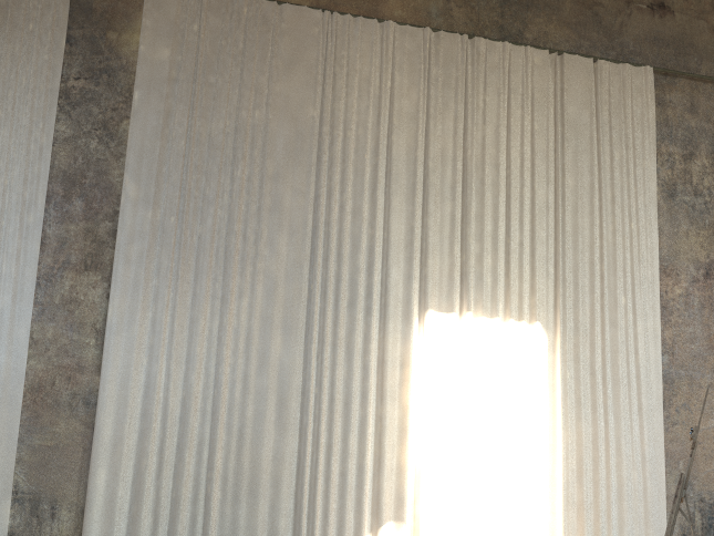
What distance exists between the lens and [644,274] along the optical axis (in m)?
14.3

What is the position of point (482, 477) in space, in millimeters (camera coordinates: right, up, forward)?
(1656, -2777, 12753)

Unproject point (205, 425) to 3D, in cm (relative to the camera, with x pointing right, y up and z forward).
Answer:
(-190, -198, 1202)

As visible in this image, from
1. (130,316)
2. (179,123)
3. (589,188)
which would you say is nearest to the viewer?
(130,316)

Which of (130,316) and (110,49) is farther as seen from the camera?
(110,49)

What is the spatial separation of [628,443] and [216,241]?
20.6 ft

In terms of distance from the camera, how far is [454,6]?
15.0 m

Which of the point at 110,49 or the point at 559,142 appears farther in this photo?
the point at 559,142

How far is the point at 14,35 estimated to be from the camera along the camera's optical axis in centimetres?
1286

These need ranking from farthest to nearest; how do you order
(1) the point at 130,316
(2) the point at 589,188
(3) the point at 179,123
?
(2) the point at 589,188 > (3) the point at 179,123 > (1) the point at 130,316

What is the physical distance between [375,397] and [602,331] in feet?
11.4

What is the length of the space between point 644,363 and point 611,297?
1049mm

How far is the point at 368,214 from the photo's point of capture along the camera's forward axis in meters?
13.5

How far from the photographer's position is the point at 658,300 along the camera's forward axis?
14250 mm

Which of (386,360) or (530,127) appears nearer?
(386,360)

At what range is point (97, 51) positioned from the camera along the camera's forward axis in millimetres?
13269

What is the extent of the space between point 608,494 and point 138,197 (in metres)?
7.42

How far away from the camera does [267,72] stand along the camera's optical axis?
13669 mm

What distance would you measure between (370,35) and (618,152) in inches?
159

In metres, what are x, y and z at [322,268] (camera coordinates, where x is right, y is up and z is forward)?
(-0.46, -0.02, 13.07)

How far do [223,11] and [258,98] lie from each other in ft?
4.39

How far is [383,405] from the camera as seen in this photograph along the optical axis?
12.7 metres

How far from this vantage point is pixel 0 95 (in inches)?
494
